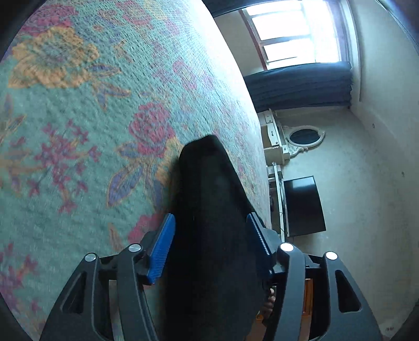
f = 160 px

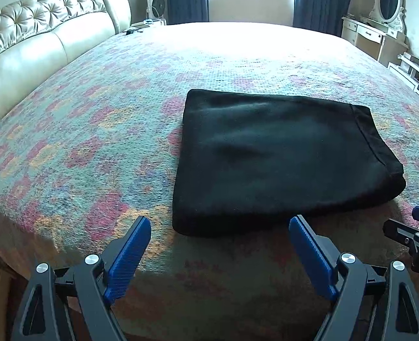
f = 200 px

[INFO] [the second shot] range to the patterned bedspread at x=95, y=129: 12.7 inches
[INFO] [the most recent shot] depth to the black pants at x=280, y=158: 8.3 inches
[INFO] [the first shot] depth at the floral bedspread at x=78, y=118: 2.6 inches
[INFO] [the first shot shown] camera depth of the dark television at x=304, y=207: 69.1 inches
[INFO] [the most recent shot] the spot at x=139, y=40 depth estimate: 33.7 inches
